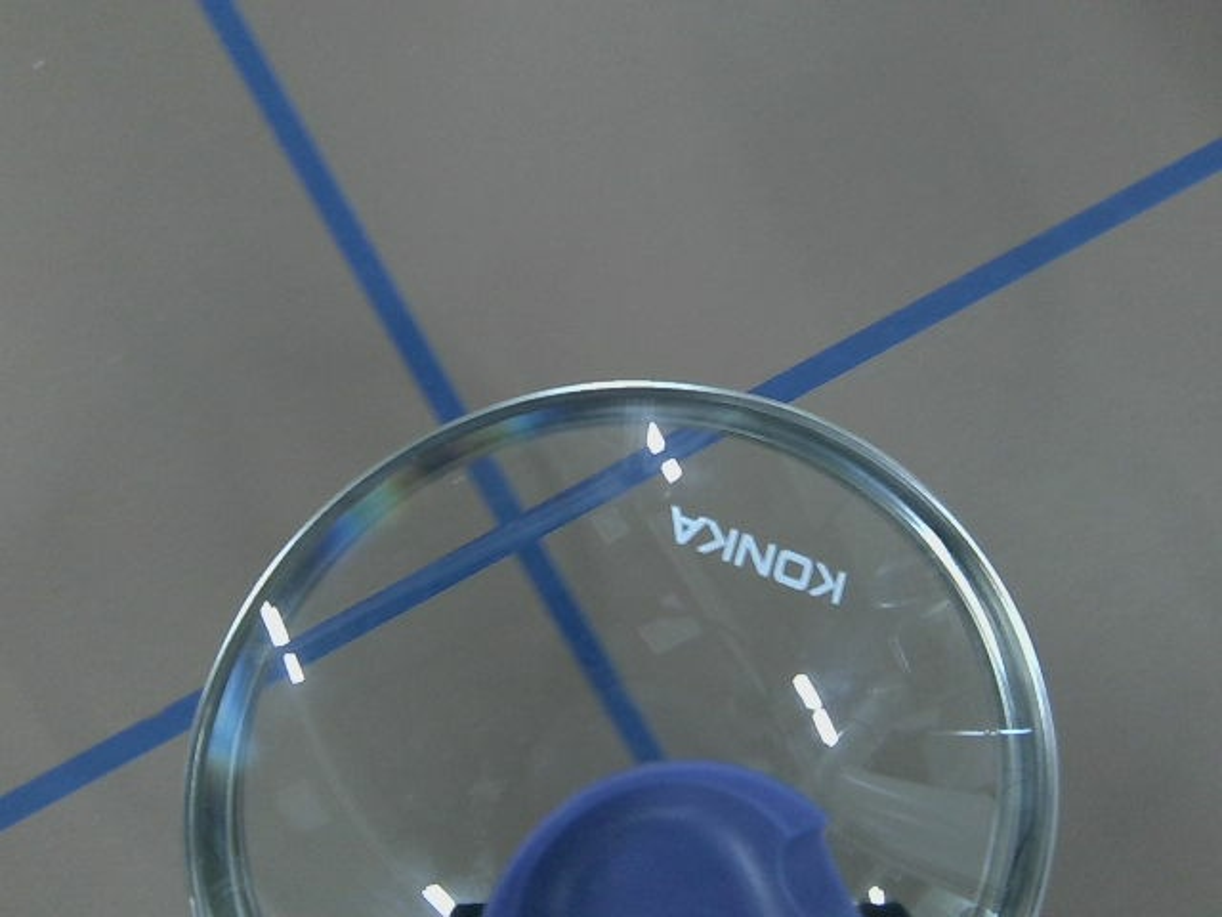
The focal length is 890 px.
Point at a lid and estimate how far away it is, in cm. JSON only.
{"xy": [596, 583], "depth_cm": 29.0}
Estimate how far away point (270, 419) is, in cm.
29.0
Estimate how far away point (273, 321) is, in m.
0.289
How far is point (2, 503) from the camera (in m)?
0.287
